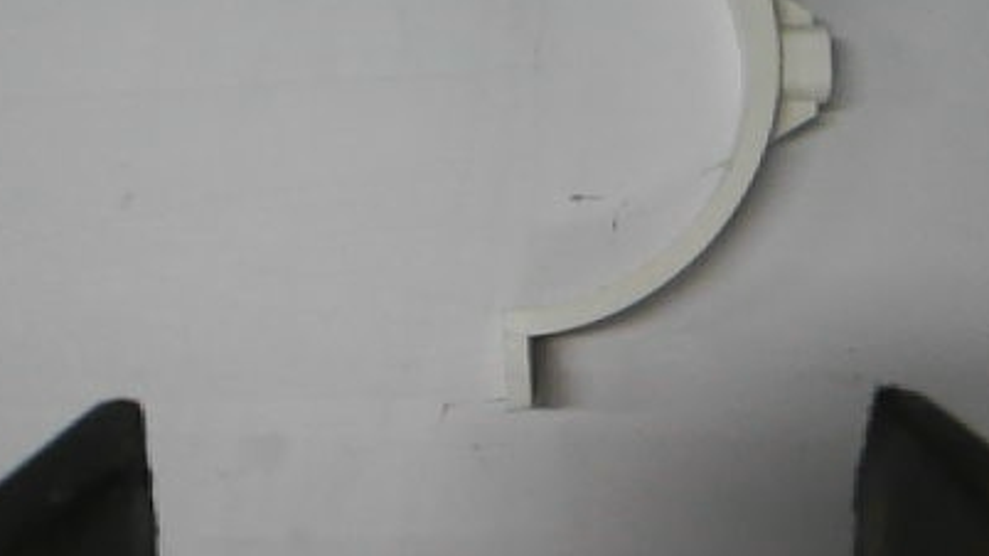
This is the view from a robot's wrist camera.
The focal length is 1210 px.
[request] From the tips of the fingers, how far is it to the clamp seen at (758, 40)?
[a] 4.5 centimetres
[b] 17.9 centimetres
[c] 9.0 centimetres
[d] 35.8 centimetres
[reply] b
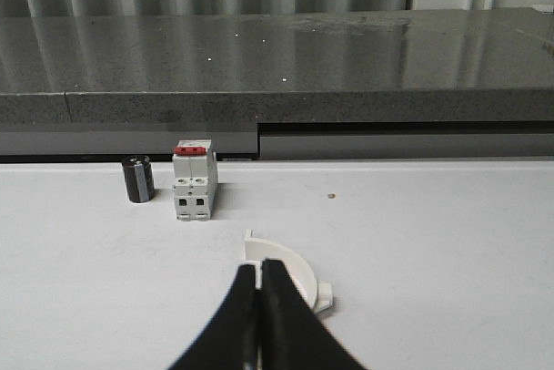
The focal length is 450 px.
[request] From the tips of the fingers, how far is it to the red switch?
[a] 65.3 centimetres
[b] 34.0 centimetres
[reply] b
